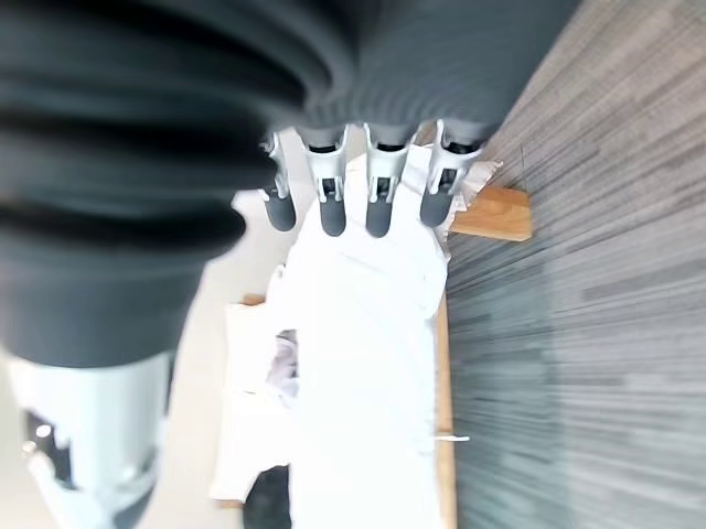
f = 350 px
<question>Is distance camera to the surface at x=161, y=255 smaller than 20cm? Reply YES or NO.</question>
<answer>YES</answer>
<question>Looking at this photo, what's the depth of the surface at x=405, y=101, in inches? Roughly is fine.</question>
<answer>3in</answer>
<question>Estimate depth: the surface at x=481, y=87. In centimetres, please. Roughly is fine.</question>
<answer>8cm</answer>
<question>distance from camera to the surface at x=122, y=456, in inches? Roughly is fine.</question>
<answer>5in</answer>
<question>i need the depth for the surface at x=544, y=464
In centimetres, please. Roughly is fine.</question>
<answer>79cm</answer>
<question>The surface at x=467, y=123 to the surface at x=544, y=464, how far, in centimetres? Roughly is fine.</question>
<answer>94cm</answer>
